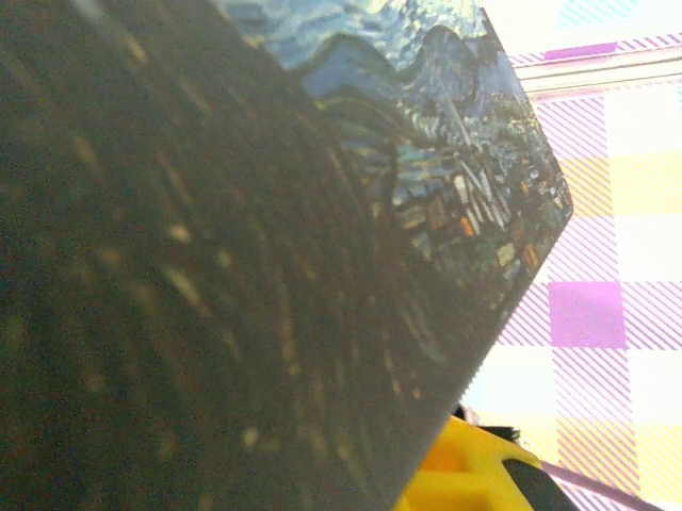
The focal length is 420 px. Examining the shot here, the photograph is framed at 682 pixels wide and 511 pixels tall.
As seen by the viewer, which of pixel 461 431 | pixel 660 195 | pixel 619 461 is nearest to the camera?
pixel 461 431

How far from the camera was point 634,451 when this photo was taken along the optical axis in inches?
20.01

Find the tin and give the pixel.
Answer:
(265,266)

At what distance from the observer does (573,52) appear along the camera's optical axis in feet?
1.878

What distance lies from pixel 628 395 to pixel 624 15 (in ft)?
1.549

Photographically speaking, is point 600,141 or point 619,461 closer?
point 619,461

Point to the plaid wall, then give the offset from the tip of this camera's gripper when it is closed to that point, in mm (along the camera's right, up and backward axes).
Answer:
[618,266], offset (377, 22, -459)

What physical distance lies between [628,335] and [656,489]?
179 millimetres

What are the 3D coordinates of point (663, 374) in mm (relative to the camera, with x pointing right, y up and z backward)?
(409, -146, -515)

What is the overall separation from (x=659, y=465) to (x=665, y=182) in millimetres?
359

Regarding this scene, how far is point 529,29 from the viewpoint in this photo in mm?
534

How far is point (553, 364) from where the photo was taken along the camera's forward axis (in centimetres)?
55.1

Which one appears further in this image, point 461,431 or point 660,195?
point 660,195

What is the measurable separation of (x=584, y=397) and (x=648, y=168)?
0.321 m

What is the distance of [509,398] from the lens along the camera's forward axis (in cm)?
55.8

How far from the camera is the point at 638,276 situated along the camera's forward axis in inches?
21.37

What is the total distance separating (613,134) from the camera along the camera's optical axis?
1.917 ft

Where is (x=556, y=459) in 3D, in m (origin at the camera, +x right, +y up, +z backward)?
(0.284, -0.259, -0.530)

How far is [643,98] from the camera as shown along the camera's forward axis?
58.2 centimetres
